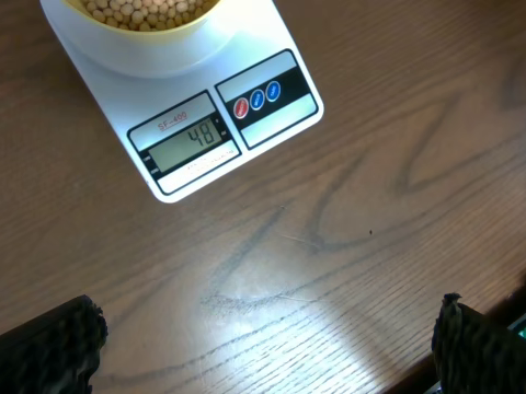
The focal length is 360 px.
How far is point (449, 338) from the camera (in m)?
0.092
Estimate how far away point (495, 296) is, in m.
0.345
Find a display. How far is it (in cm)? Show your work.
Position in the image: (199, 137)
Edge pixels: (155, 161), (216, 129)
Apparent span = sqrt((216 - 155)^2 + (161 - 129)^2) = 69 px
True span: about 5.2 cm
Distance from the camera = focal length * true span / apparent span = 360 * 5.2 / 69 = 27.1 cm
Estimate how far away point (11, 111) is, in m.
0.261
